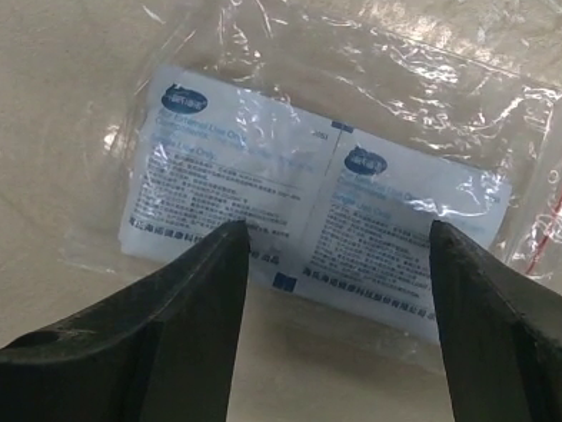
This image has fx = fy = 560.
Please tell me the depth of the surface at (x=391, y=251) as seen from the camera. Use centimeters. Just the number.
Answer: 15.4
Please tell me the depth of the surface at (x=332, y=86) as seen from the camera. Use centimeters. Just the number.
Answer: 15.1
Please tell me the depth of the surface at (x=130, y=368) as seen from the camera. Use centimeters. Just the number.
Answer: 7.1
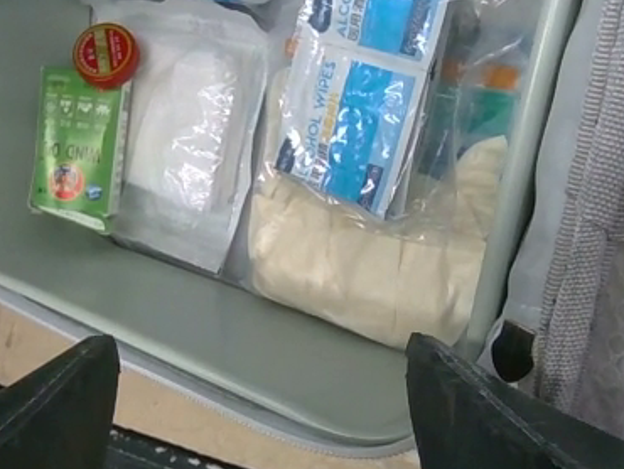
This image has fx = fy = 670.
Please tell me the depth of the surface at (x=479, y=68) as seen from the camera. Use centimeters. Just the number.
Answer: 19.5
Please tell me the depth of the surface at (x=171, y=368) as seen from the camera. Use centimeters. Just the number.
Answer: 20.2
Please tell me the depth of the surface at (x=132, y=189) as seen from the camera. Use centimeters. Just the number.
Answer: 27.5
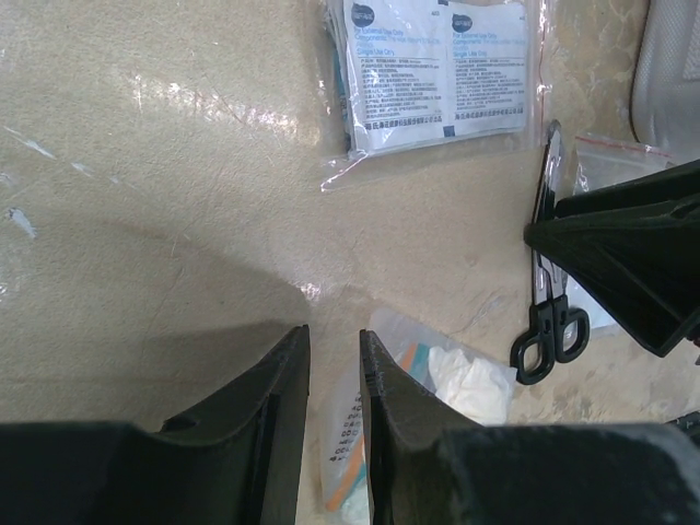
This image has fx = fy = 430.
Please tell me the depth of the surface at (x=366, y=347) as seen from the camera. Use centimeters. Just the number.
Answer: 12.5
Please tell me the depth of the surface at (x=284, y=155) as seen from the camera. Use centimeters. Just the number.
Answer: 14.4
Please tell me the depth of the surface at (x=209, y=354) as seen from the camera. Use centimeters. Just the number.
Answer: 14.4
